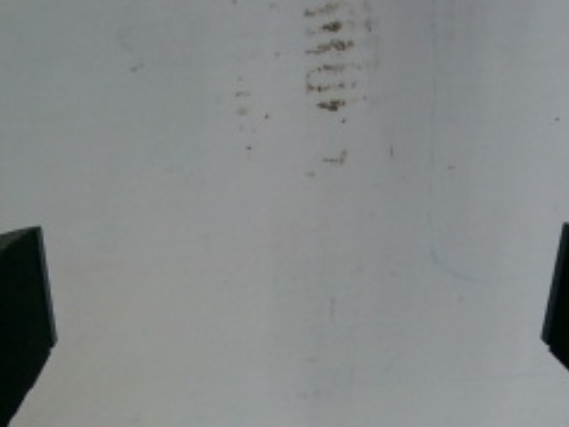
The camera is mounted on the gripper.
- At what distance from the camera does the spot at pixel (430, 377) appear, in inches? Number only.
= 15
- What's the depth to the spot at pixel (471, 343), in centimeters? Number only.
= 37
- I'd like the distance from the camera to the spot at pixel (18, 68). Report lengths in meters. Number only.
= 0.30
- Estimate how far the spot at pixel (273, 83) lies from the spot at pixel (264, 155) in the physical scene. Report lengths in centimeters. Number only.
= 4
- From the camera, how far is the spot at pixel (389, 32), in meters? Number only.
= 0.31
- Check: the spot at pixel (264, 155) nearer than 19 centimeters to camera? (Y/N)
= N
